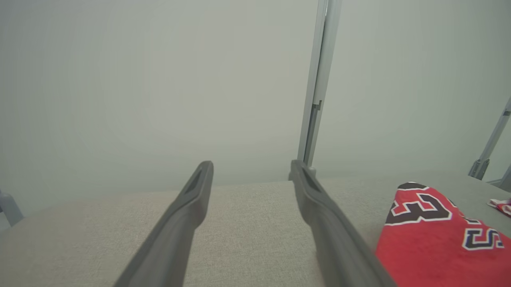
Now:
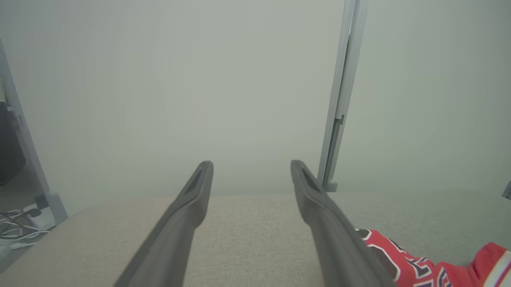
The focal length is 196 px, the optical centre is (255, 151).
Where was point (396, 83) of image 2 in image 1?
[372, 67]
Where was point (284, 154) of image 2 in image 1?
[265, 144]
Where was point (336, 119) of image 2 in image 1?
[313, 105]
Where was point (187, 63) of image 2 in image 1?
[150, 42]
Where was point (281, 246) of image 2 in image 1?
[258, 240]
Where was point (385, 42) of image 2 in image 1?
[362, 23]
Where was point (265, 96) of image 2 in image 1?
[240, 80]
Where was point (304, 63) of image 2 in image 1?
[279, 44]
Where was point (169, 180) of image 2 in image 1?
[138, 174]
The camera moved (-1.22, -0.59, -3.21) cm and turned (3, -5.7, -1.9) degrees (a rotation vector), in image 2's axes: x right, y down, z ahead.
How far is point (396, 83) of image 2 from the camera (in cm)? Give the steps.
Match in image 1: (372, 67)
Lens distortion: small
Without the rotation = (372, 67) rotated by (-3, 5.7, 1.9) degrees = (400, 78)
Shift in y = 78 - 83 = -5 px, too small to triangulate
Depth by eye ≈ 66.5 cm
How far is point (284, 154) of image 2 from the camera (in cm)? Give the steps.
Match in image 1: (265, 144)
Lens distortion: small
Without the rotation = (265, 144) rotated by (-3, 5.7, 1.9) degrees = (285, 155)
Shift in x = 285 - 284 = 1 px, too small to triangulate
Depth by eye ≈ 71.1 cm
